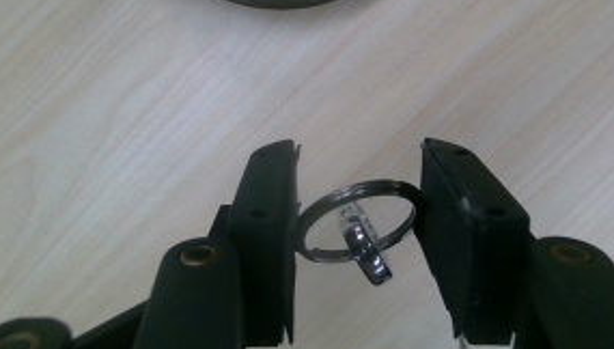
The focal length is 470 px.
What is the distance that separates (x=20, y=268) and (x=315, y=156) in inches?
5.89

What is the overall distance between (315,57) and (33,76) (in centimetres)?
12.8

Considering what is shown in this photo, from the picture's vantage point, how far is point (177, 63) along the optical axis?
209mm

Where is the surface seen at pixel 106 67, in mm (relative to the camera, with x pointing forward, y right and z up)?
(210, -90, 48)

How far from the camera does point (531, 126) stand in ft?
0.697

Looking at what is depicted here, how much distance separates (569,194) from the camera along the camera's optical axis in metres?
0.217

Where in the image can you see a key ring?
[358,218]

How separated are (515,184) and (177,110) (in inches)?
6.29

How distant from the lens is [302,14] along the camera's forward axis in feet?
0.675

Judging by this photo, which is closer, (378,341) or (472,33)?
(472,33)

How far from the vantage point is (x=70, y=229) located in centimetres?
22.2

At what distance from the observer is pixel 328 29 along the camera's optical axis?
0.678 ft

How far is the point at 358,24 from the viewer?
20.6 cm

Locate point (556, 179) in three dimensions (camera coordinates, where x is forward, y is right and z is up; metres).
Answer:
(0.216, 0.117, -0.002)

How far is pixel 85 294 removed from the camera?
8.93 inches

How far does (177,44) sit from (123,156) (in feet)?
0.187
